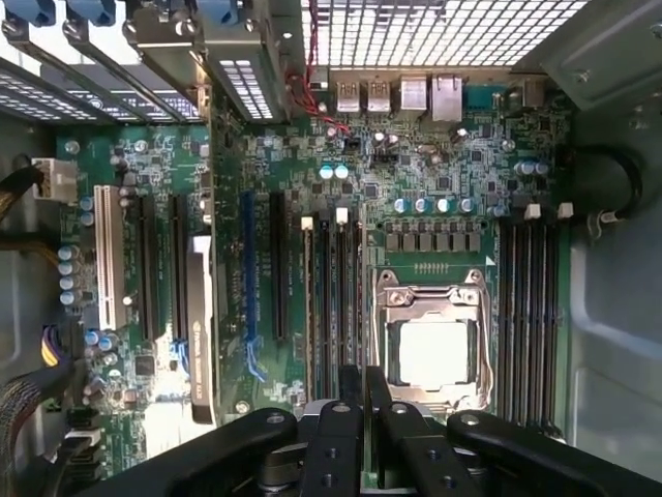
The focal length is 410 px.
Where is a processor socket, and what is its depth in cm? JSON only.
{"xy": [430, 331], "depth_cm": 25.4}
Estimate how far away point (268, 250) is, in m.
0.255
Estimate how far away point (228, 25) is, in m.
0.140
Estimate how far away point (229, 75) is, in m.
0.169
